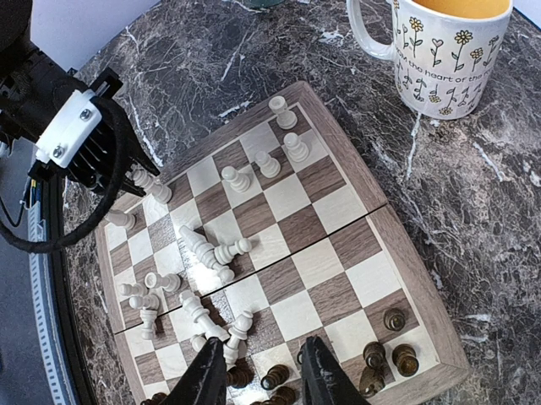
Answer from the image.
What is the distance between the camera and pixel <89, 92>?
Answer: ~5.7 inches
Any idea how far pixel <401, 83> is from pixel <61, 117>?
Answer: ~10.2 inches
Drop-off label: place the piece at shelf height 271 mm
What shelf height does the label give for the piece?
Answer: 271 mm
Would the mug near <447, 51> be more than 10 inches from the camera in this shot? Reply YES or NO.
Answer: NO
Estimate the distance that separates pixel <147, 13> and the mug near <447, 51>.
Answer: ~23.1 inches
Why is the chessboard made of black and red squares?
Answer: It isn't; its squares are brown and a pale cream colour.
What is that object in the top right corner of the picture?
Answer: It's a white mug decorated with flowers and some lettering.
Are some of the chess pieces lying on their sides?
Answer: Yes, several are.
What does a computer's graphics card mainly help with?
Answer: Rendering images and video
